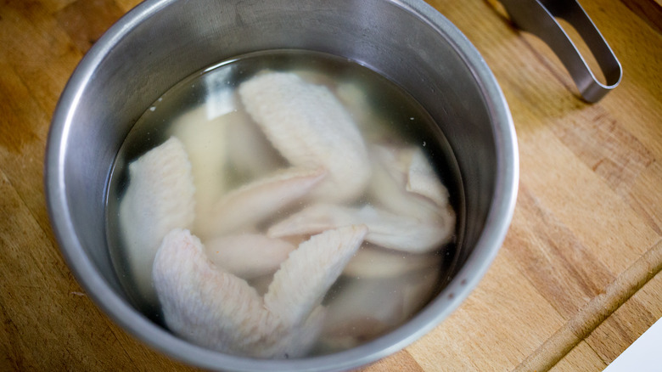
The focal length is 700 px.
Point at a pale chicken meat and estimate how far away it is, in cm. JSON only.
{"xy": [241, 306], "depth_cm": 37.2}
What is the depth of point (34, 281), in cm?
40.7
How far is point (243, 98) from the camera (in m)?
0.45
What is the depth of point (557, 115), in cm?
46.2
